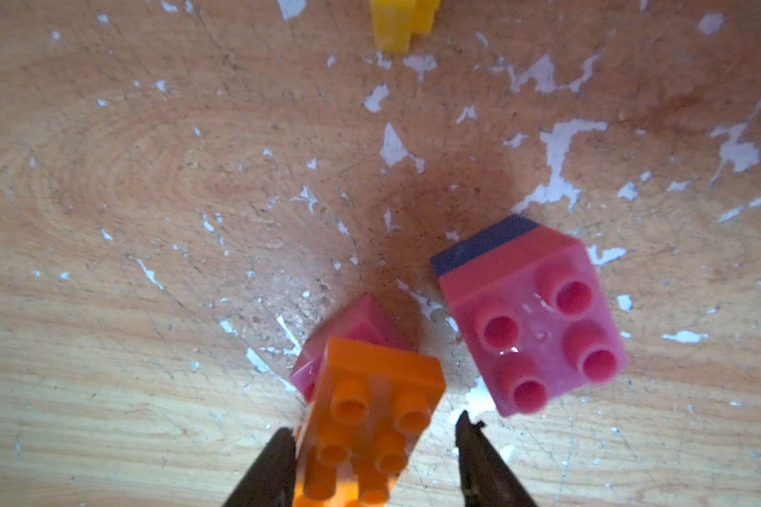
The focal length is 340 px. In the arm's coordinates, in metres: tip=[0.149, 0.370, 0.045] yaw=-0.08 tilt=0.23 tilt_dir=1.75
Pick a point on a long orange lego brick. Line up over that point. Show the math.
Long orange lego brick: pixel (363, 429)
Where the gripper would land: (380, 445)
Offset right in the image ≈ -0.004 m
Offset up in the image ≈ 0.012 m
Image right, in the arm's axes = (cos(yaw), sin(yaw)) = (cos(-0.08), sin(-0.08)) = (0.997, -0.080)
Image up, in the arm's axes = (-sin(yaw), cos(yaw)) = (0.080, 0.997)
Move = offset right × image right + offset up × image up = -0.004 × (0.997, -0.080) + 0.012 × (0.080, 0.997) = (-0.003, 0.012) m
Target = tip + move = (0.149, 0.370) + (-0.003, 0.012) = (0.146, 0.382) m
Length of the move = √((-0.003)² + 0.012²) = 0.012 m
Lined up before the move (within 0.02 m)? 0.012 < 0.02, so yes
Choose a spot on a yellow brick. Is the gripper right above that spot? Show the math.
Yellow brick: pixel (403, 6)
Where the gripper would land: (380, 445)
Offset right in the image ≈ 0.004 m
Offset up in the image ≈ 0.102 m
Image right, in the arm's axes = (cos(yaw), sin(yaw)) = (cos(-0.08), sin(-0.08)) = (0.997, -0.080)
Image up, in the arm's axes = (-sin(yaw), cos(yaw)) = (0.080, 0.997)
Move = offset right × image right + offset up × image up = 0.004 × (0.997, -0.080) + 0.102 × (0.080, 0.997) = (0.012, 0.101) m
Target = tip + move = (0.149, 0.370) + (0.012, 0.101) = (0.161, 0.471) m
Length of the move = √(0.012² + 0.101²) = 0.102 m
Lined up (within 0.02 m)? 0.102 ≥ 0.02, so no
